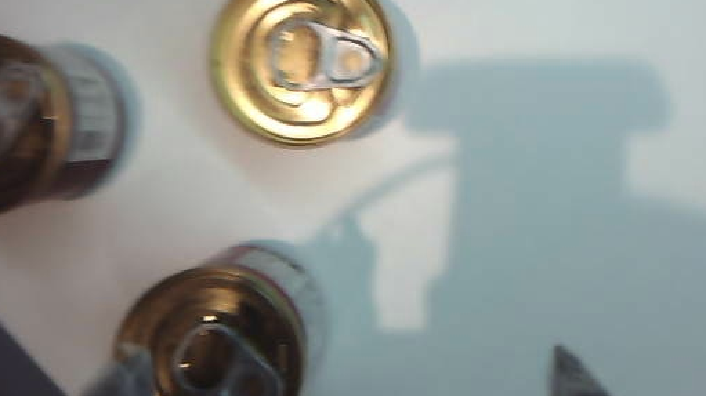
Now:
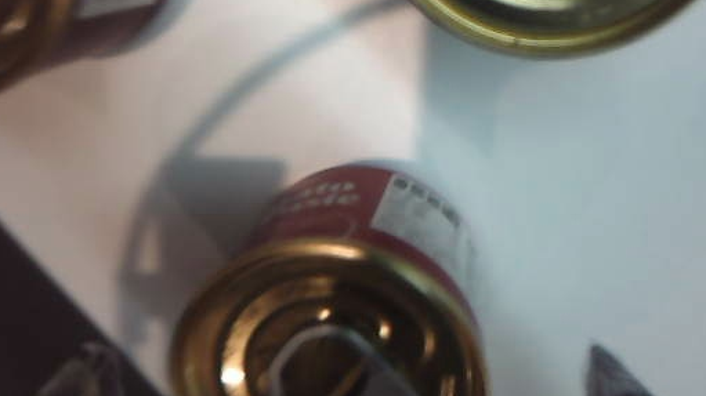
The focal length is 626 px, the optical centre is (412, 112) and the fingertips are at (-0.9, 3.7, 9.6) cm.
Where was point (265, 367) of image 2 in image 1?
[170, 357]
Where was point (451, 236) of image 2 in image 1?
[293, 276]
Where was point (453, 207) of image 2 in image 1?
[300, 265]
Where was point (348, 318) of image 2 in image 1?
[221, 319]
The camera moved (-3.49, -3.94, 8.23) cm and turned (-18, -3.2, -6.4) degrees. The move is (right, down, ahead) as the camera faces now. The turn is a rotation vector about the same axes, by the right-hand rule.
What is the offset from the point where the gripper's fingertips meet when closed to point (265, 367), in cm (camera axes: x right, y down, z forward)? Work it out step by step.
Match in image 1: (170, 357)
Lens distortion: small
Corrected for the turn = (170, 357) rotated by (18, 3.2, 6.4) degrees = (210, 123)
Disparity in y = 123 − 367 = -244 px
Pixels from centre = 123 − 112 = 11 px
Depth = (focal length × move down − pixels from centre × move ahead) ÷ disparity = (626 × (-3.94) − 11 × 8.23) ÷ (-244) = (-2466.44 − 90.53) ÷ (-244) = -2556.97 ÷ (-244) = 10.5 cm
Right of the camera = (x − centre x) × depth ÷ focal length = (265 − 412) × 10.5 ÷ 626 = -2.5 cm
Down from the camera = (y − centre y) × depth ÷ focal length = (367 − 112) × 10.5 ÷ 626 = 4.3 cm
Offset = (right, down, depth) − fingertips = (-2.5, 4.3, 10.5) − (-0.9, 3.7, 9.6) = (-1.6, 0.6, 0.9) cm
Between the fingers? yes
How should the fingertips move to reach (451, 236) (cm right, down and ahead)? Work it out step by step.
Match in image 1: (293, 276)
Lens distortion: small
Corrected for the turn = (293, 276) rotated by (18, 3.2, 6.4) degrees = (326, 64)
Disparity in y = 64 − 236 = -172 px
Pixels from centre = 64 − 112 = -48 px
Depth = (focal length × move down − pixels from centre × move ahead) ÷ disparity = (626 × (-3.94) − (-48) × 8.23) ÷ (-172) = (-2466.44 − (-395.04)) ÷ (-172) = -2071.4 ÷ (-172) = 12.0 cm
Right of the camera = (x − centre x) × depth ÷ focal length = (451 − 412) × 12.0 ÷ 626 = 0.7 cm
Down from the camera = (y − centre y) × depth ÷ focal length = (236 − 112) × 12.0 ÷ 626 = 2.4 cm
Offset = (right, down, depth) − fingertips = (0.7, 2.4, 12.0) − (-0.9, 3.7, 9.6) = (1.6, -1.3, 2.4) cm
Between the fingers? no
